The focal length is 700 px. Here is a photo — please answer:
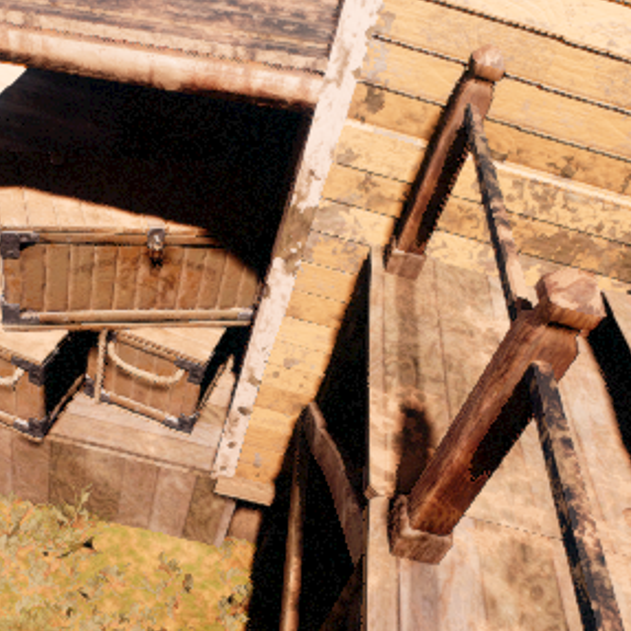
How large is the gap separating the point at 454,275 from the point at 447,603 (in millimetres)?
2235

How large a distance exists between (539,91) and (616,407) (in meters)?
1.63

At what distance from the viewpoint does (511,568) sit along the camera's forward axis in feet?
8.51

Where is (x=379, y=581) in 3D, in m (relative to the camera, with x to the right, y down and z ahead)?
(0.22, 0.94, 2.38)

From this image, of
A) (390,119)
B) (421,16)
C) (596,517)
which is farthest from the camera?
(390,119)

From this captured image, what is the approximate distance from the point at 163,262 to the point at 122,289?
370 mm

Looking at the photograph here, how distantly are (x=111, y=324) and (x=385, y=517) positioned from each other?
3.34m

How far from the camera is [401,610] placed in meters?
2.31

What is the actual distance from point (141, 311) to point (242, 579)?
2.53 metres

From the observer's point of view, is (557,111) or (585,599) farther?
(557,111)

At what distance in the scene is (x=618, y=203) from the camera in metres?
4.11

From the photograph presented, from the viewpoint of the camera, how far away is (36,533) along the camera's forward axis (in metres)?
5.68

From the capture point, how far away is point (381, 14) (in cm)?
365

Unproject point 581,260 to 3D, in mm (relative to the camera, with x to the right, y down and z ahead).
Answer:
(1530, -282, 4325)

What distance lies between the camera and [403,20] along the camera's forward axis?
12.0ft

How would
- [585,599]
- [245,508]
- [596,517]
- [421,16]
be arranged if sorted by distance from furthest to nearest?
1. [245,508]
2. [421,16]
3. [596,517]
4. [585,599]

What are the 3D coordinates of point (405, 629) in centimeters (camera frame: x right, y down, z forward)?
(30, 106, 225)

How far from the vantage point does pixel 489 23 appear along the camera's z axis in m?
3.66

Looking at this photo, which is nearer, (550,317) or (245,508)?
(550,317)

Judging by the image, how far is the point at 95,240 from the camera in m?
4.84

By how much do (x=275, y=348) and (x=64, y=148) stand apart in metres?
5.70

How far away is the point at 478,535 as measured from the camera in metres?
2.68

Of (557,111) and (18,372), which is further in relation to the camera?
(18,372)
